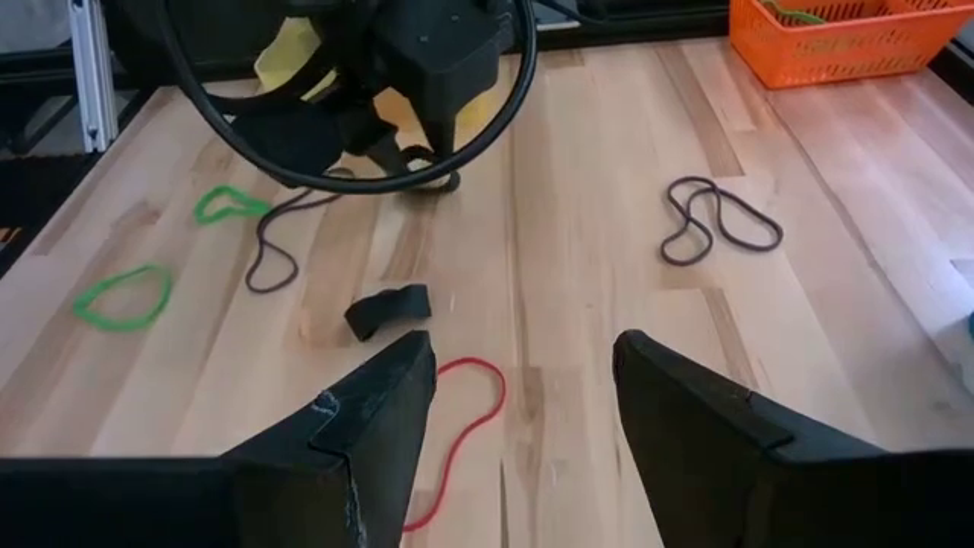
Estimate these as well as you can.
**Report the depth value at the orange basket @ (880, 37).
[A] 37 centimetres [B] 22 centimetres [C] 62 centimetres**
[A] 37 centimetres

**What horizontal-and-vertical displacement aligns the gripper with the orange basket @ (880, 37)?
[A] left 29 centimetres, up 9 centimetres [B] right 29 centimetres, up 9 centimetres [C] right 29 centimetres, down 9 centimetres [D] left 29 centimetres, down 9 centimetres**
[B] right 29 centimetres, up 9 centimetres

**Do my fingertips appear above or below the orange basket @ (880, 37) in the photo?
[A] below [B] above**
[A] below

